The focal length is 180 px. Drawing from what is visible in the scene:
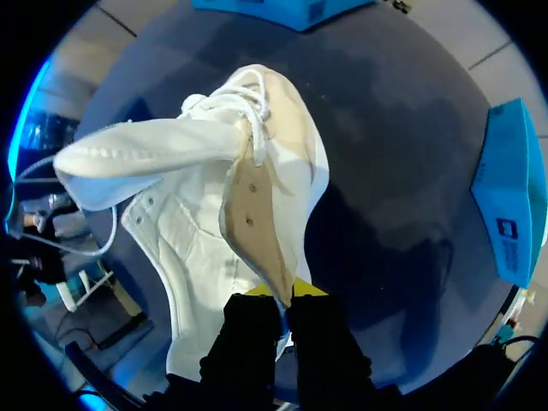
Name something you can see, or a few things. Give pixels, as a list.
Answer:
- white shoe (198,232)
- tongue (145,158)

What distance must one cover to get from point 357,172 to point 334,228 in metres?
0.078

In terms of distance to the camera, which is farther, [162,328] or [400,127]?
[162,328]

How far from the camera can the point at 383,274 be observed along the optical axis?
224mm

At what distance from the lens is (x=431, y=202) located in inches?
8.21

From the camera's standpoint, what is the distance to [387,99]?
0.654 feet

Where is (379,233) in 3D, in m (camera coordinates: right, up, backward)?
(0.126, -0.031, -0.219)

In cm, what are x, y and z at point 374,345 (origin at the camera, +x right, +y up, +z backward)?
(16.5, -25.2, -23.6)

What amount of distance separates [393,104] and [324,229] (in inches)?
8.40

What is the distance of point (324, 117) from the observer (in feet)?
0.690

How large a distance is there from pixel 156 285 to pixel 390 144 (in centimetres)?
45.9

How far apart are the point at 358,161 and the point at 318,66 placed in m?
0.158

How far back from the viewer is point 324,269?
230 millimetres

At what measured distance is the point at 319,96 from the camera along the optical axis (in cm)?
20.8

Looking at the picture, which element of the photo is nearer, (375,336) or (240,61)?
(240,61)

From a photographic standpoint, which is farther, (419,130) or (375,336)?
(375,336)

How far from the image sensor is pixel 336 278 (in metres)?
0.230

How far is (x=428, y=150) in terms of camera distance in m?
0.201
